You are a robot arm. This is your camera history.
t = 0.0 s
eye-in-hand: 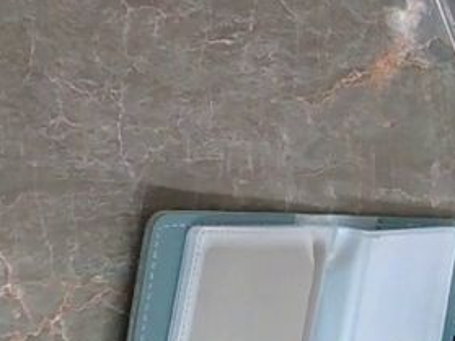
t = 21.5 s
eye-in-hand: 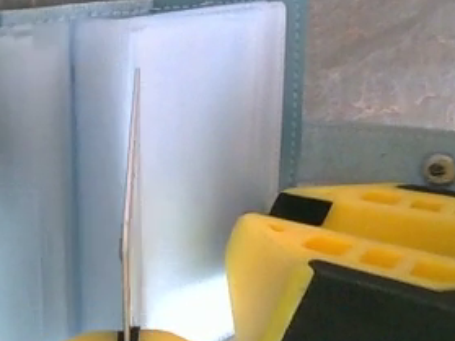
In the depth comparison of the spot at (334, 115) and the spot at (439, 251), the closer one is the spot at (439, 251).
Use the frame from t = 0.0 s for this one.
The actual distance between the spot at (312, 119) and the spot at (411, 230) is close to 6.2 cm.
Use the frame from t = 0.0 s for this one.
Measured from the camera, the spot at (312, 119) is 21.6 cm away.
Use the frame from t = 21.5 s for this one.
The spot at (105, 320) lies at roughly 15.1 cm from the camera.
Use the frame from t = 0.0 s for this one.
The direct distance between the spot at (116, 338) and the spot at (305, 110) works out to 9.3 cm.
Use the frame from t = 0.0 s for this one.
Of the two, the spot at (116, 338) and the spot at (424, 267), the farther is the spot at (424, 267).
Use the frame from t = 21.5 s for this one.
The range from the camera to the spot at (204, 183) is 16.9 cm.
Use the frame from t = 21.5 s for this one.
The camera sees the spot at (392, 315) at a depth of 13.3 cm.
